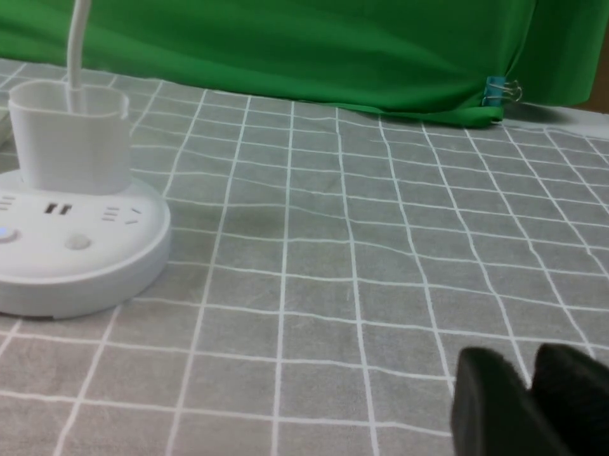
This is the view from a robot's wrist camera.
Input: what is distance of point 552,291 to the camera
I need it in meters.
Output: Along the camera's viewing axis, point 552,291 is 0.419 m out.
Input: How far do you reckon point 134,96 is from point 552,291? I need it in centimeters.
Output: Point 134,96 and point 552,291 sit about 44.2 cm from each other.
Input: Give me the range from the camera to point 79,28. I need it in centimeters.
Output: The depth of point 79,28 is 34.8 cm.
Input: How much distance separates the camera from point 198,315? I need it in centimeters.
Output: Seen from the camera, point 198,315 lies at a depth of 34.7 cm.
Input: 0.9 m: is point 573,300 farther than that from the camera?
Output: No
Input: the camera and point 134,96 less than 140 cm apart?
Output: Yes
